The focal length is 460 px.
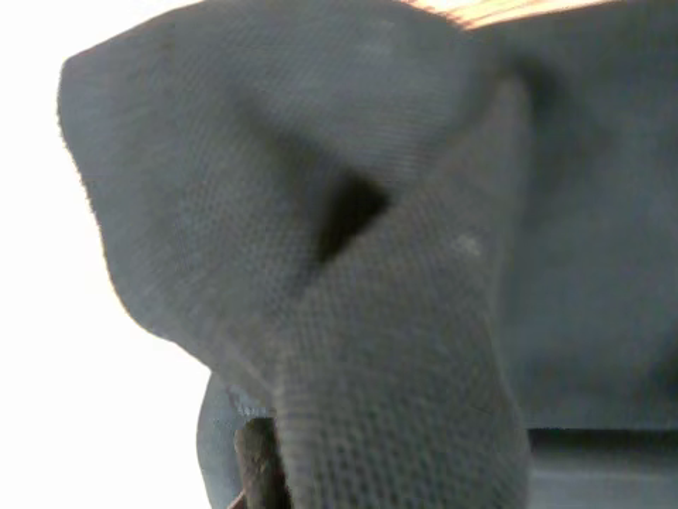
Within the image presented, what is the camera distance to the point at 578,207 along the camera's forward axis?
0.450 ft

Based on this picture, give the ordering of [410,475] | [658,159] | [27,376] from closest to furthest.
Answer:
[410,475] → [658,159] → [27,376]

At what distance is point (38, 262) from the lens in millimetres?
163

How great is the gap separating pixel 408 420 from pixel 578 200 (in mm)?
104

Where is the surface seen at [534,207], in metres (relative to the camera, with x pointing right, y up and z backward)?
(0.060, 0.015, -0.138)

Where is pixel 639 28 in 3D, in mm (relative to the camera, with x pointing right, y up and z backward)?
(84, 63, -124)

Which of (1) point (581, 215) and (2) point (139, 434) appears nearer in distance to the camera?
(1) point (581, 215)

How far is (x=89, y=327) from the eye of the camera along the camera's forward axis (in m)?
0.17

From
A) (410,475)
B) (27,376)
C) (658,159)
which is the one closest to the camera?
(410,475)

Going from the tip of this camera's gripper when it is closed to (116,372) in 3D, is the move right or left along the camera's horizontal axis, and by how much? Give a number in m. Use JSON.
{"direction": "left", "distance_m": 0.086}

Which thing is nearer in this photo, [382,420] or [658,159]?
[382,420]

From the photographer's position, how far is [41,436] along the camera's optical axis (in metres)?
0.19

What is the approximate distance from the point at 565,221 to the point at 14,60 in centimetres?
17.6

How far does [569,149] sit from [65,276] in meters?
0.17

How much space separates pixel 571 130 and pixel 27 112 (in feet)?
0.55

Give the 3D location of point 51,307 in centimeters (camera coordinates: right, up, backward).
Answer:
(-10.3, -1.9, -16.8)

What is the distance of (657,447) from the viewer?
14.8cm

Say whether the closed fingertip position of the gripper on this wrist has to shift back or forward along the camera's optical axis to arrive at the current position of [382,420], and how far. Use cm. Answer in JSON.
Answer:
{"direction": "back", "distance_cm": 3.0}

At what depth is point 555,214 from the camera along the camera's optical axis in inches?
5.45

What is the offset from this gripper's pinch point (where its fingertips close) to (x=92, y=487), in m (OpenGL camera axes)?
(-0.104, -0.062, -0.097)

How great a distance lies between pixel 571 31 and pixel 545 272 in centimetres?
7.0

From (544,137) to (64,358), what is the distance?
184 millimetres

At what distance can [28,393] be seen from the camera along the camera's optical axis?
0.18 metres

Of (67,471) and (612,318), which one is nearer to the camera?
(612,318)

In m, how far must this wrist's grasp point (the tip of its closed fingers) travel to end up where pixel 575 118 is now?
0.11

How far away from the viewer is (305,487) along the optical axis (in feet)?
0.20

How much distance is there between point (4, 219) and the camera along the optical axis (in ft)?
0.52
